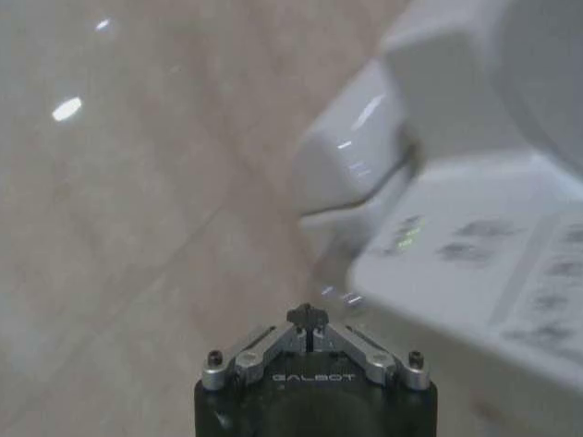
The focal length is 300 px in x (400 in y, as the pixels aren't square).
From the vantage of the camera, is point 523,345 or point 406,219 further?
point 406,219

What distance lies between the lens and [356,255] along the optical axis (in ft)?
0.85

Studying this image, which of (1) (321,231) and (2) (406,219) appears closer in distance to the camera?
(2) (406,219)

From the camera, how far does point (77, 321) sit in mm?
315

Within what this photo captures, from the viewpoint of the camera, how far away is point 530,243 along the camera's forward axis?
0.13 metres

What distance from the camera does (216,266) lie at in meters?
0.37

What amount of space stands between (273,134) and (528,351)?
0.34m

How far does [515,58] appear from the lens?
146mm

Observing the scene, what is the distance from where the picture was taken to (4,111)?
0.31 meters

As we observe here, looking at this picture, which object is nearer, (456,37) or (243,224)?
(456,37)

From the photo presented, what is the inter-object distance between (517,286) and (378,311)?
7.3 cm

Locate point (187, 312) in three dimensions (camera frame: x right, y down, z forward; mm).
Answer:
(-125, 84, 352)

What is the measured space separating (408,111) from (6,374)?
1.354ft

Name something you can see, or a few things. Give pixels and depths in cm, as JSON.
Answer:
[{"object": "control panel", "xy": [514, 293], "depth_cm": 12.1}]

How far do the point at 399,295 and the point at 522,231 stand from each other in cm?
6.2

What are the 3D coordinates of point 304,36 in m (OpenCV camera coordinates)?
(0.018, -0.195, 0.423)

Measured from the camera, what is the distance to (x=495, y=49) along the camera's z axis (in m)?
0.15

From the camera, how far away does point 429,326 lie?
0.14 m
